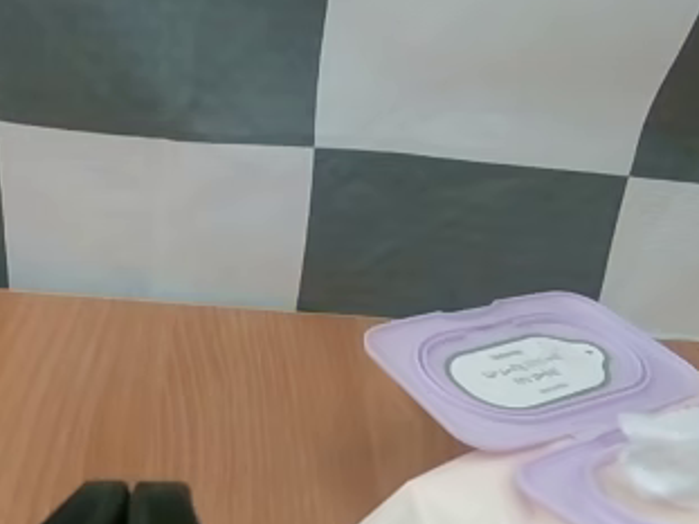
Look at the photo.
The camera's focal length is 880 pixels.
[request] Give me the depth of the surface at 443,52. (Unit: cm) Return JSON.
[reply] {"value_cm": 41.4}
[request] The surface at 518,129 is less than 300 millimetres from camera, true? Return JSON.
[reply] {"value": false}
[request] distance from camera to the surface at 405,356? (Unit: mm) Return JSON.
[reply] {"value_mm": 296}
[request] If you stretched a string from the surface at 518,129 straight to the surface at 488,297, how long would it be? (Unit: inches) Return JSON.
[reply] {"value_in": 3.5}
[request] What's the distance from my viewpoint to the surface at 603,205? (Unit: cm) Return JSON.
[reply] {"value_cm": 45.4}
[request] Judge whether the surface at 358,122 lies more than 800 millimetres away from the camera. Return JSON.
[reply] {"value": false}
